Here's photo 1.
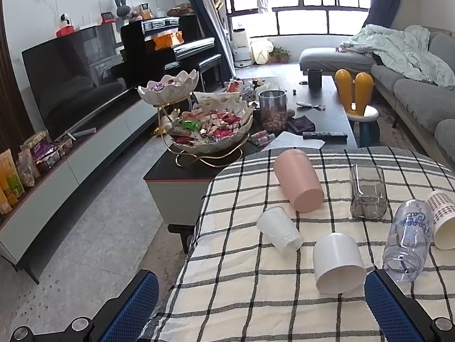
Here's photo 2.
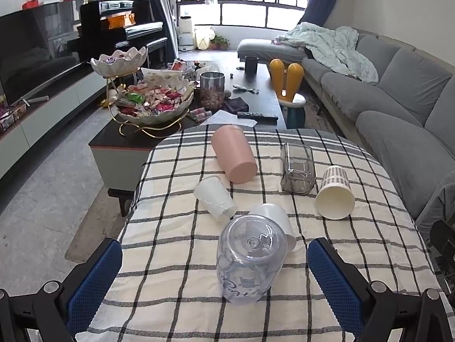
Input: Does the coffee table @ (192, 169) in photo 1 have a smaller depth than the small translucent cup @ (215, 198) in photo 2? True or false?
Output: False.
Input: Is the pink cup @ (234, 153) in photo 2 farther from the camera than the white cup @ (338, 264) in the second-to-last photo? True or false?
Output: True.
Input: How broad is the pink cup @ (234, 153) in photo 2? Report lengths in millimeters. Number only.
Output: 68
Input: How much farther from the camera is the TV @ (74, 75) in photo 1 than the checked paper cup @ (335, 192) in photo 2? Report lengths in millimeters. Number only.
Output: 981
